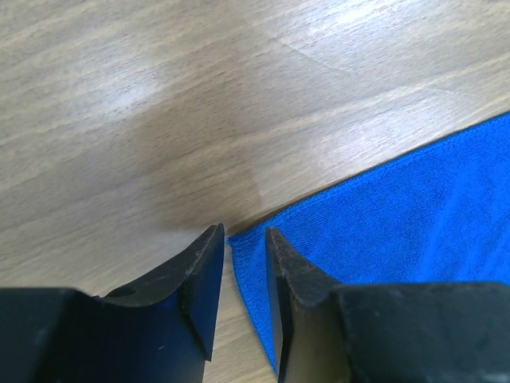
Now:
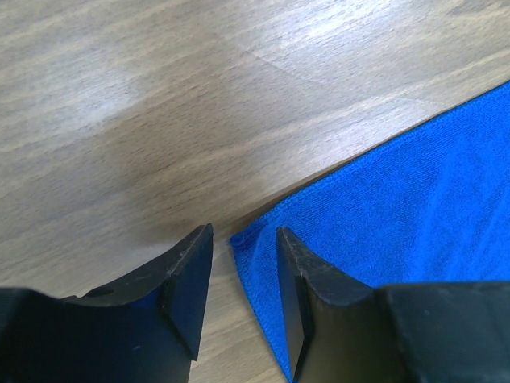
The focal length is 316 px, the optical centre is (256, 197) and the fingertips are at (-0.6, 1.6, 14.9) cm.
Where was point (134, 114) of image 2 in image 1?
[161, 99]
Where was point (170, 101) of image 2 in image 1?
[197, 87]
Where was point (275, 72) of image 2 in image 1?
[301, 59]
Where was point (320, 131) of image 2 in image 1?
[345, 120]
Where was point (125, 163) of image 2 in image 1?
[151, 147]
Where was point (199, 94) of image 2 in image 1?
[225, 81]
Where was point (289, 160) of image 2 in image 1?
[312, 150]
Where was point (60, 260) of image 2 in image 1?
[87, 239]
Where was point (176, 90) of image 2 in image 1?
[202, 76]
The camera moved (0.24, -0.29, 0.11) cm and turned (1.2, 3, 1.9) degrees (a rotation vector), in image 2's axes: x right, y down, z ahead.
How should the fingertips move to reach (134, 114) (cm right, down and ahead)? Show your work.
Same point in image 1: (161, 99)
Lens distortion: small
With the camera's turn undone = (161, 99) rotated by (-1.2, -3, -1.9) degrees = (140, 108)
Shift in x = 140 - 134 = 6 px, too small to triangulate
Depth by eye ~ 13.4 cm
Right of the camera = (x - centre x) * depth / focal length = (134 - 256) * 13.4 / 316 = -5.2 cm
Down from the camera = (y - centre y) * depth / focal length = (114 - 197) * 13.4 / 316 = -3.5 cm
From the fingertips = (right, down, depth) - fingertips = (-5.2, -3.5, 13.4) - (-0.6, 1.6, 14.9) = (-4.6, -5.1, -1.5) cm
If I closed now, would that point be between the fingertips? no
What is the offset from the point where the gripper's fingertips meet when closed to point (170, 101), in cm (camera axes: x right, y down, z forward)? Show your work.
Same point in image 1: (197, 87)
Lens distortion: small
With the camera's turn undone = (197, 87) rotated by (-1.2, -3, -1.9) degrees = (177, 95)
Shift in x = 177 - 170 = 7 px, too small to triangulate
Depth by eye ~ 13.6 cm
Right of the camera = (x - centre x) * depth / focal length = (170 - 256) * 13.6 / 316 = -3.7 cm
Down from the camera = (y - centre y) * depth / focal length = (101 - 197) * 13.6 / 316 = -4.1 cm
From the fingertips = (right, down, depth) - fingertips = (-3.7, -4.1, 13.6) - (-0.6, 1.6, 14.9) = (-3.1, -5.7, -1.3) cm
If I closed now, would that point be between the fingertips? no
